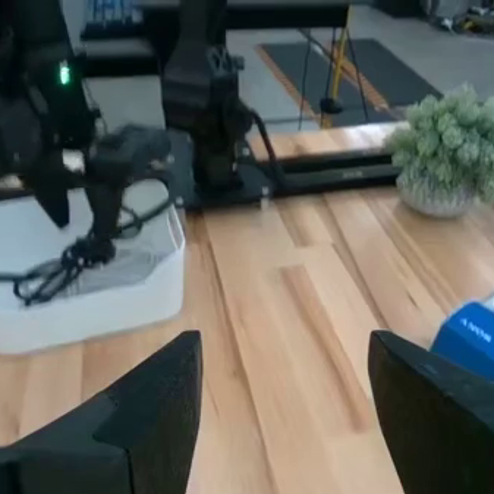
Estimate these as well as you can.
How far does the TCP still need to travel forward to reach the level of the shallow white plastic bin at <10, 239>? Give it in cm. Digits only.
35.6
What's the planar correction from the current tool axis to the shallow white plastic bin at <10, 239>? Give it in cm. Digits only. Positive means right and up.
[-25.0, -8.6]
